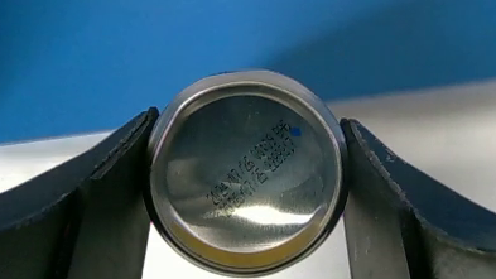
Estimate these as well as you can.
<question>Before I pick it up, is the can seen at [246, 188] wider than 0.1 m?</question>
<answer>nope</answer>
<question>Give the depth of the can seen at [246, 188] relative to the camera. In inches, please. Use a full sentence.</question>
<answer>The camera is separated from the can seen at [246, 188] by 4.9 in.</answer>
